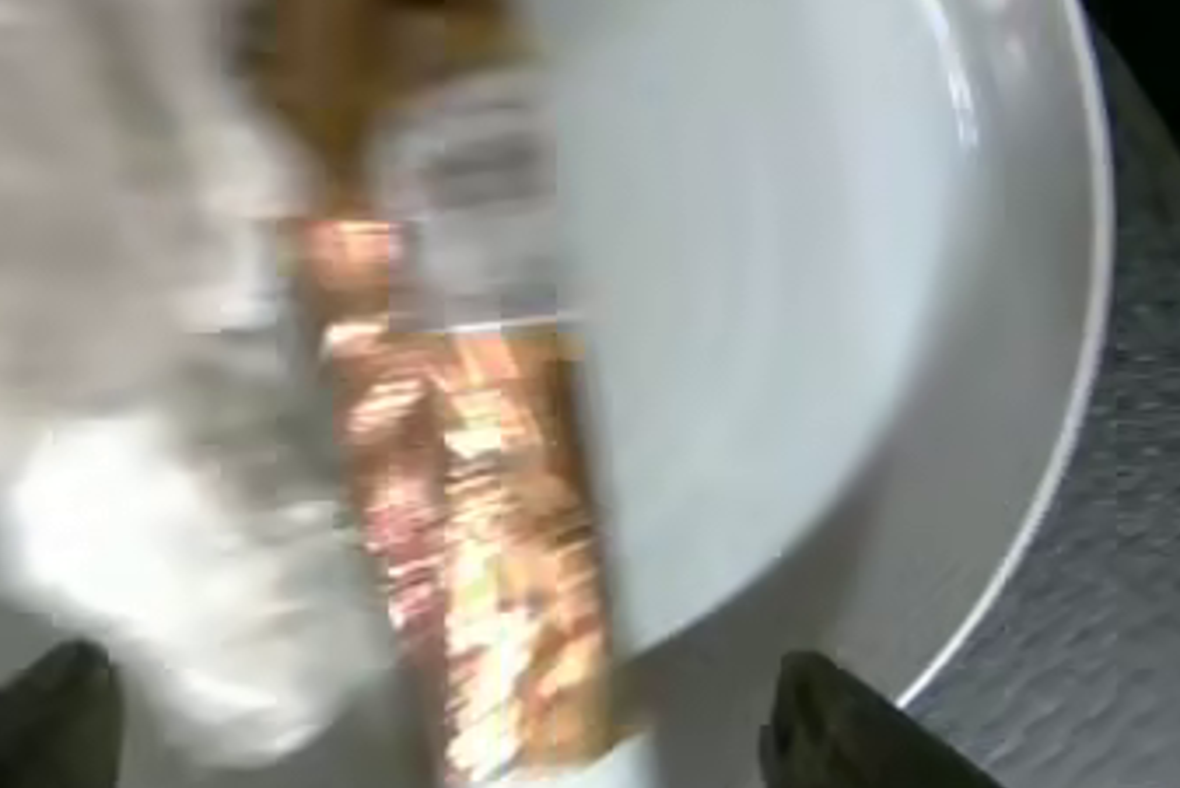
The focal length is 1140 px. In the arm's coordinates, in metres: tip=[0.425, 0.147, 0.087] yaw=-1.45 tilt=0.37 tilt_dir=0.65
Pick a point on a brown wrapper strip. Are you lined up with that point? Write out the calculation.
Brown wrapper strip: at (463, 502)
Where the gripper would land: (517, 507)
Error right in the image ≈ -0.007 m
Error up in the image ≈ 0.000 m
Image right, in the arm's axes = (cos(yaw), sin(yaw)) = (cos(-1.45), sin(-1.45)) = (0.121, -0.993)
Image up, in the arm's axes = (-sin(yaw), cos(yaw)) = (0.993, 0.121)
Move = error right × image right + error up × image up = -0.007 × (0.121, -0.993) + 0.000 × (0.993, 0.121) = (-0.001, 0.007) m
New position = tip + move = (0.425, 0.147) + (-0.001, 0.007) = (0.424, 0.154) m
Length of the move = √((-0.001)² + 0.007²) = 0.007 m
Lined up (within 0.02 m)? 0.007 < 0.02, so yes
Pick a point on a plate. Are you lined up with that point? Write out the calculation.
Plate: at (863, 187)
Where the gripper would land: (517, 507)
Error right in the image ≈ 0.046 m
Error up in the image ≈ 0.042 m
Image right, in the arm's axes = (cos(yaw), sin(yaw)) = (cos(-1.45), sin(-1.45)) = (0.121, -0.993)
Image up, in the arm's axes = (-sin(yaw), cos(yaw)) = (0.993, 0.121)
Move = error right × image right + error up × image up = 0.046 × (0.121, -0.993) + 0.042 × (0.993, 0.121) = (0.047, -0.041) m
New position = tip + move = (0.425, 0.147) + (0.047, -0.041) = (0.472, 0.106) m
Length of the move = √(0.047² + (-0.041)²) = 0.062 m
Lined up (within 0.02 m)? 0.062 ≥ 0.02, so no
